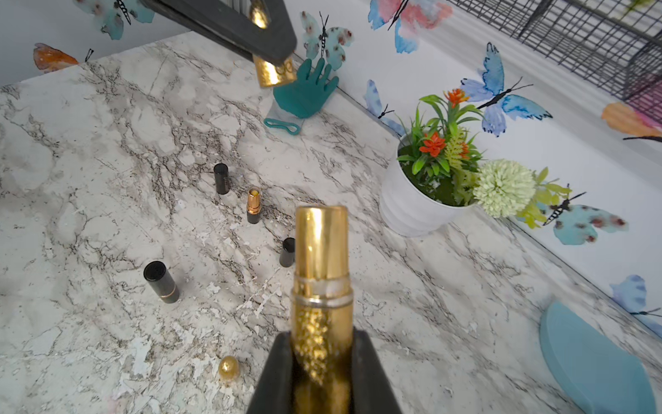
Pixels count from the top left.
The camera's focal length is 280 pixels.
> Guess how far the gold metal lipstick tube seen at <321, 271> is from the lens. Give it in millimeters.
82 mm
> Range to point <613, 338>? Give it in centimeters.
46.5 cm
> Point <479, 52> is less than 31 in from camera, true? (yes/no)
Yes
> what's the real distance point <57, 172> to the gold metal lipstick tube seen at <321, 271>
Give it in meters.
0.476 m
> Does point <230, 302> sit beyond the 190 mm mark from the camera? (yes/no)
Yes
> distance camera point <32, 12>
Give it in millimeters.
432 mm
